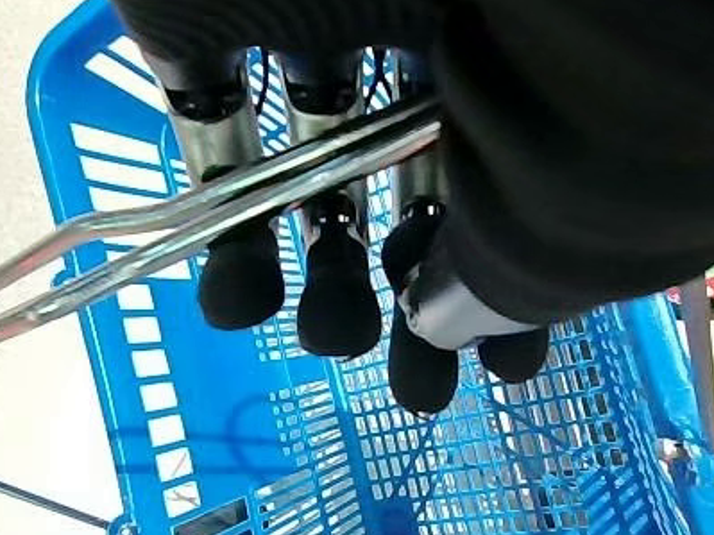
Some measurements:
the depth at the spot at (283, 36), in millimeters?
about 81 millimeters
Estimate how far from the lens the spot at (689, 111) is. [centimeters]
about 5.4 centimeters
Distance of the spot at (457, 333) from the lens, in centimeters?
about 11.3 centimeters
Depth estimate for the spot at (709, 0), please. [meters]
about 0.049 meters
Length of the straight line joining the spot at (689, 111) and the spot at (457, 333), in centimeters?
about 6.6 centimeters
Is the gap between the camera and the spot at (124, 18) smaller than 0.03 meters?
no
